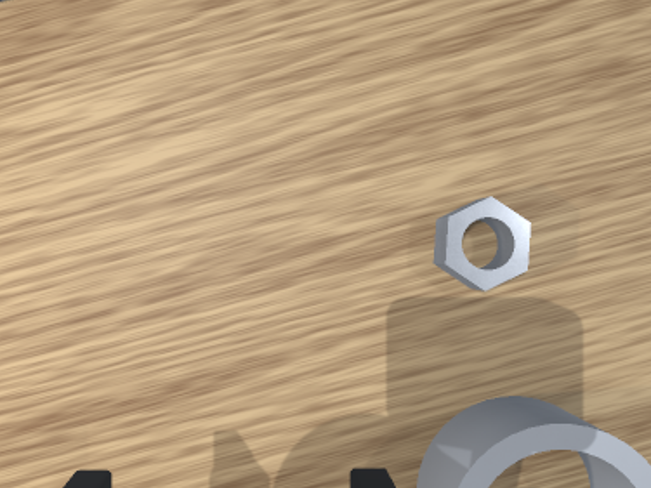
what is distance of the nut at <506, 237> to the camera Around 0.299 m
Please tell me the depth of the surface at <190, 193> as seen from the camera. Around 0.295 m
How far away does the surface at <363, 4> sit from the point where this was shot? Around 0.306 m
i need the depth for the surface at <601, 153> Around 0.317 m
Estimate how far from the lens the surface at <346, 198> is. Around 0.303 m
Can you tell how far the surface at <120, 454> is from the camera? Around 0.290 m
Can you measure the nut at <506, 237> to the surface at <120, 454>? Around 0.216 m
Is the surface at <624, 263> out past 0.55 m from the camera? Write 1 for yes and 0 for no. 0
